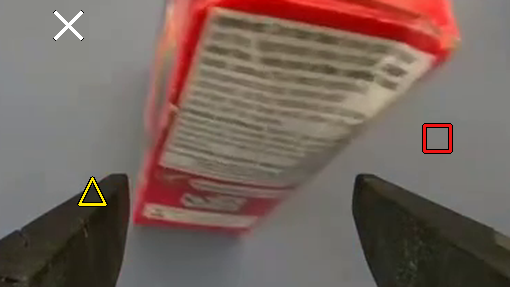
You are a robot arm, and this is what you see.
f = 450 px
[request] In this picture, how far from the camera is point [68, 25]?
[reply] Roughly 182 millimetres from the viewpoint.
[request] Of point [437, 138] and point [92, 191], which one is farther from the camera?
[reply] Point [437, 138] is farther.
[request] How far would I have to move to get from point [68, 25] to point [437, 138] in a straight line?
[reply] Looks like 178 millimetres.
